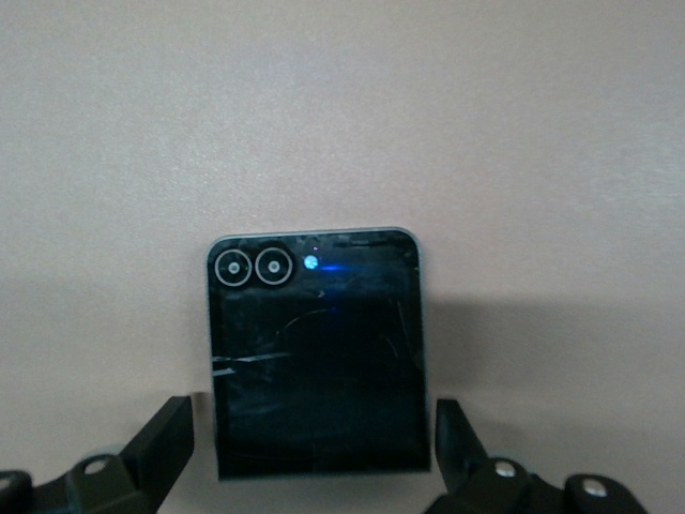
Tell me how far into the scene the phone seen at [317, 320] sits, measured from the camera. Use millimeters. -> About 142 mm from the camera.
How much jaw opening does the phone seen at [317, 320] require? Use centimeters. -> 7.3 cm, roughly.
